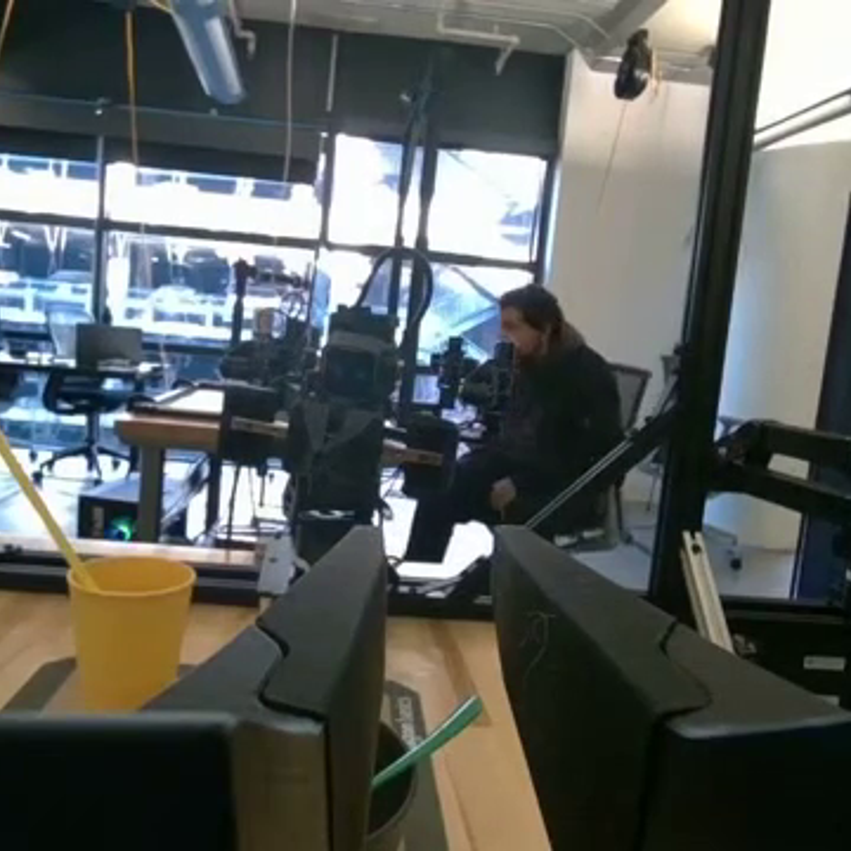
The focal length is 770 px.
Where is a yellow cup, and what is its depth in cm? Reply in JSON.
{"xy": [128, 613], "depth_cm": 47.7}
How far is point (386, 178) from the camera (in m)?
4.433
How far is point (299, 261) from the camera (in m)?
4.475
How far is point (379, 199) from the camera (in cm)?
444.5
